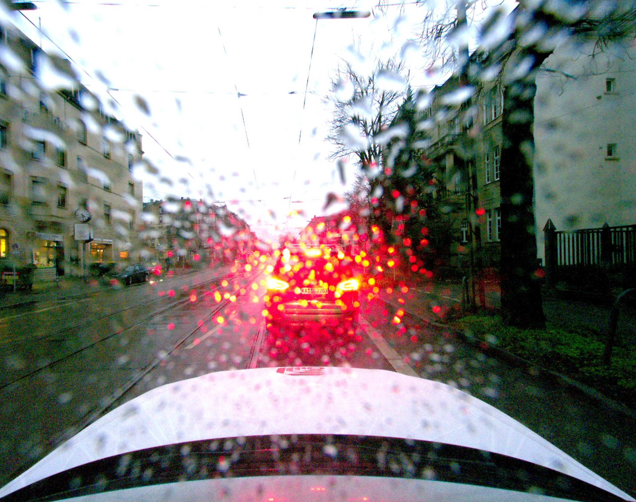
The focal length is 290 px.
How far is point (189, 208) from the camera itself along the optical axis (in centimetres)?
5509

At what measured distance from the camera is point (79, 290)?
52.4 ft

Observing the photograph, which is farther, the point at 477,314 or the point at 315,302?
the point at 477,314

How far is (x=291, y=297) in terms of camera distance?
520 cm

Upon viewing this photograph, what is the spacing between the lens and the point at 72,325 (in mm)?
6750

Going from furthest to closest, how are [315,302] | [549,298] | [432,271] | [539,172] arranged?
[539,172] > [432,271] > [549,298] > [315,302]

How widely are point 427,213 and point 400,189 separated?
319 centimetres

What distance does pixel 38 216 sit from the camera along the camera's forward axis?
1933cm

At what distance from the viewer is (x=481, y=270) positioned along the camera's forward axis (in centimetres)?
682

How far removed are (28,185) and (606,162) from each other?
3705 centimetres

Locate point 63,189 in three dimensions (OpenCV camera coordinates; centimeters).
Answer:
(-1964, -472, 2136)

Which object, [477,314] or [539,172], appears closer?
[477,314]

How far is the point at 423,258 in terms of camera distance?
1703 cm

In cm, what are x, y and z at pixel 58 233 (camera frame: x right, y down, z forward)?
(-2053, -138, 2181)

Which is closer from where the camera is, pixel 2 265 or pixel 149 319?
pixel 149 319

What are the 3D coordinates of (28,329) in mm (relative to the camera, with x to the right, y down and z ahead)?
(-6795, 1829, 6379)

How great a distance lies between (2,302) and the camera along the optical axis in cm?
1111

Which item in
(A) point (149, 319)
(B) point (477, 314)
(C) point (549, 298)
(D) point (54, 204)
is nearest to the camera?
(B) point (477, 314)

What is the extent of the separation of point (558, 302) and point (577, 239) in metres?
2.02

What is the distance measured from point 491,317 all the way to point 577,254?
16.8 feet

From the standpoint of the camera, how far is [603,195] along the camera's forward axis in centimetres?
1871

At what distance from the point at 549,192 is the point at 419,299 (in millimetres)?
13614

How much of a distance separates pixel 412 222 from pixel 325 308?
1500cm
